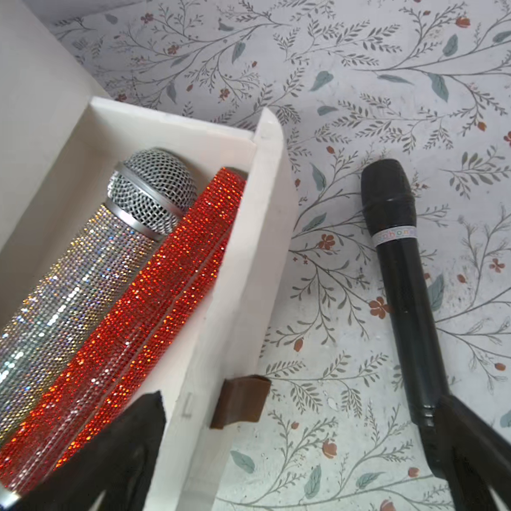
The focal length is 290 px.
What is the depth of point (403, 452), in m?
0.23
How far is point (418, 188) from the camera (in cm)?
28.5
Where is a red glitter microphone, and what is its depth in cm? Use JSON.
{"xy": [158, 309], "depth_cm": 16.3}
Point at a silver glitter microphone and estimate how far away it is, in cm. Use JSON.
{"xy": [70, 301], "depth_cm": 15.9}
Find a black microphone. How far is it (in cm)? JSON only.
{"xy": [403, 273], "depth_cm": 23.4}
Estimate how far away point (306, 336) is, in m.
0.26
